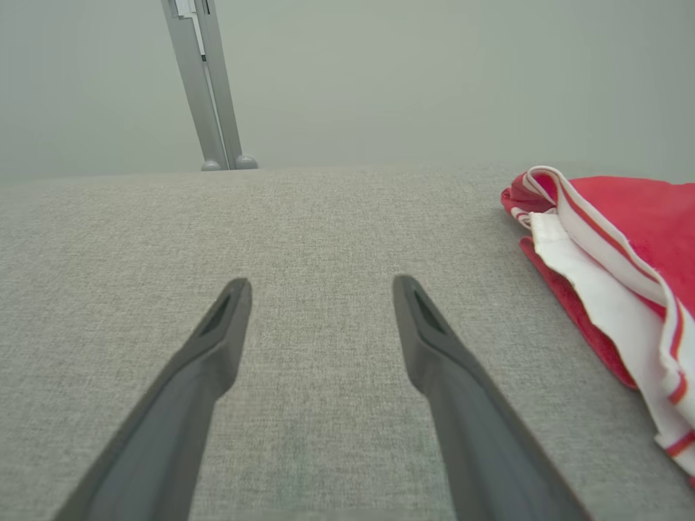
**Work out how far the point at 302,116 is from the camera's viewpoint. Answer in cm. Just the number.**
62.7

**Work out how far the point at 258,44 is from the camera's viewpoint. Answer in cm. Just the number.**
54.7

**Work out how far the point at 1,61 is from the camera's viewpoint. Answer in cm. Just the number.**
50.8

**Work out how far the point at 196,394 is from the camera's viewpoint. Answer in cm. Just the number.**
7.0

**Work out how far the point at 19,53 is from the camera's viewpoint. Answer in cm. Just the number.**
50.5

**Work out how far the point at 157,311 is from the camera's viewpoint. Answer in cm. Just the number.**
18.9

